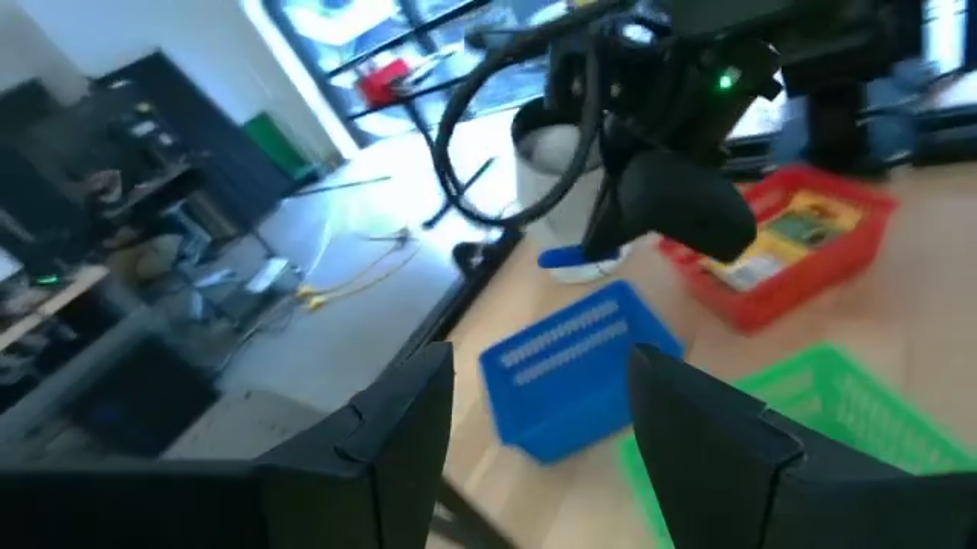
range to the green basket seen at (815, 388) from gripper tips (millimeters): 294
